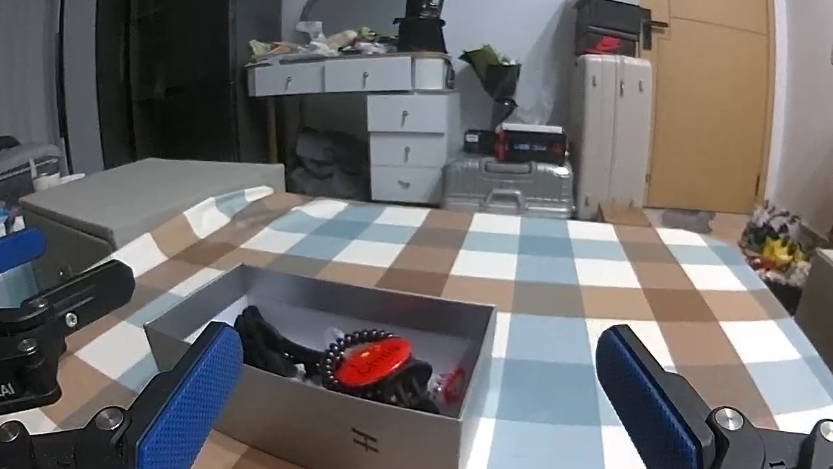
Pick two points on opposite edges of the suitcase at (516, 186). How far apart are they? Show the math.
True size ≈ 46.1 cm
Opposite edges: (443, 181), (573, 191)
Size in pixels = √((573 − 443)² + (191 − 181)²) = 130 px
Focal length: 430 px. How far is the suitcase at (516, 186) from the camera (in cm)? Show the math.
Depth = focal length × true size ÷ size in pixels = 430 × 46.1 ÷ 130 = 152.5 cm
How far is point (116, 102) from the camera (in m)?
2.146
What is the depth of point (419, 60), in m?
1.681
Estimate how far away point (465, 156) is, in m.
1.543
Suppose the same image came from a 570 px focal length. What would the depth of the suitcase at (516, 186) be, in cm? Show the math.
Depth = focal length × true size ÷ size in pixels = 570 × 46.1 ÷ 130 = 202.1 cm
